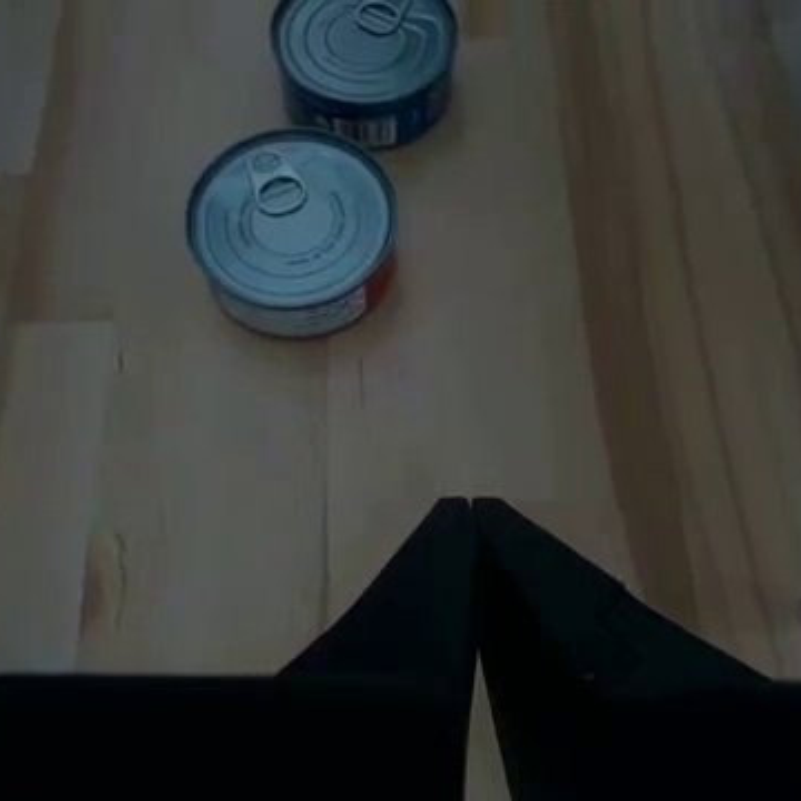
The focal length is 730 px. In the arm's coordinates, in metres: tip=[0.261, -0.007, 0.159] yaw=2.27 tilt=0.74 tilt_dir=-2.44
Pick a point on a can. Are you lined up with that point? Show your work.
Can: at (366, 52)
Spot straight below the gripper: (434, 627)
Offset right in the image ≈ -0.028 m
Offset up in the image ≈ 0.247 m
Image right, in the arm's axes = (cos(yaw), sin(yaw)) = (cos(2.27), sin(2.27)) = (-0.644, 0.765)
Image up, in the arm's axes = (-sin(yaw), cos(yaw)) = (-0.765, -0.644)
Move = offset right · image right + offset up · image up = -0.028 · (-0.644, 0.765) + 0.247 · (-0.765, -0.644) = (-0.171, -0.180) m
New position = tip + move = (0.261, -0.007) + (-0.171, -0.180) = (0.090, -0.187) m
Distance to move = √((-0.171)² + (-0.180)²) = 0.248 m
Lined up (within 0.02 m)? 0.248 ≥ 0.02, so no
